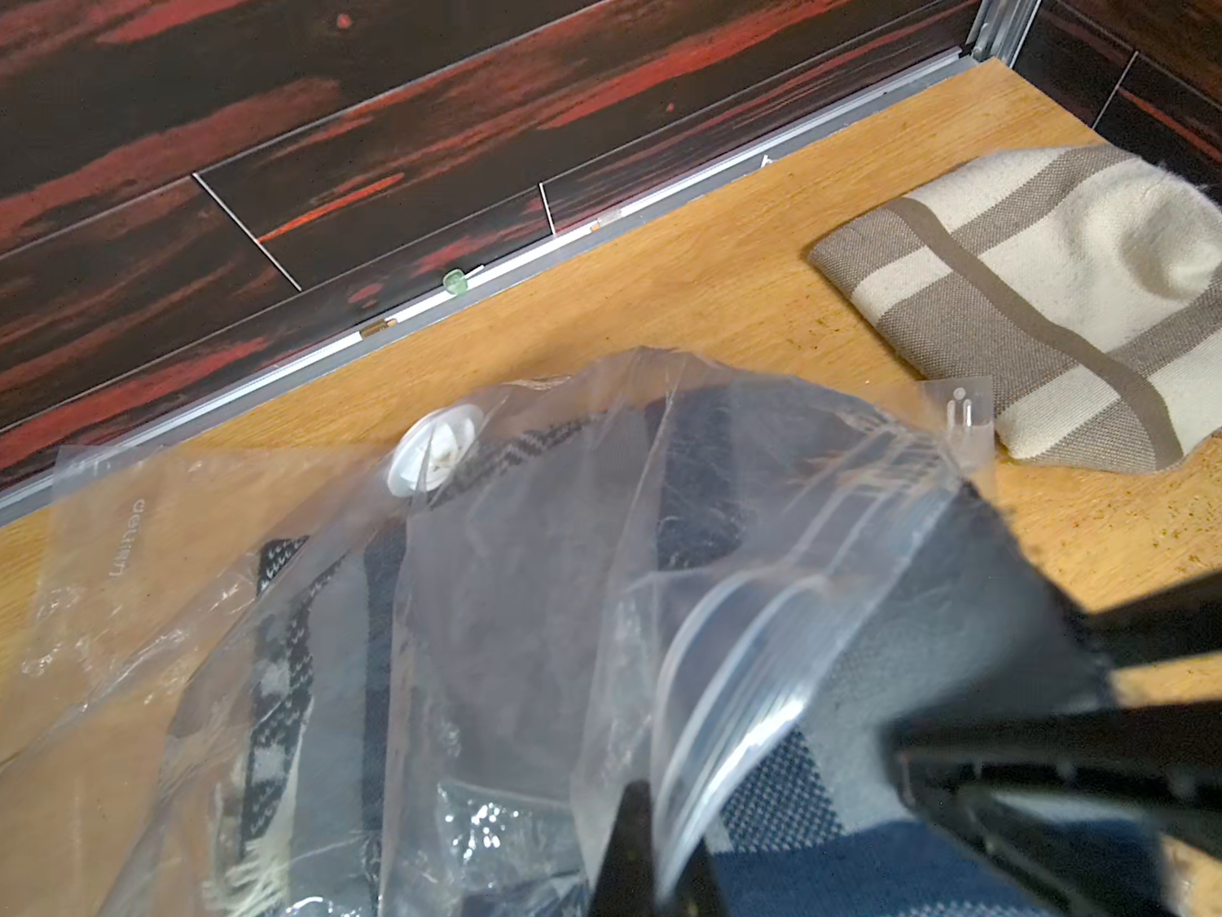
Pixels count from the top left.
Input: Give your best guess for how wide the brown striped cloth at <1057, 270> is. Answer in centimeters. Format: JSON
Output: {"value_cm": 26.0}
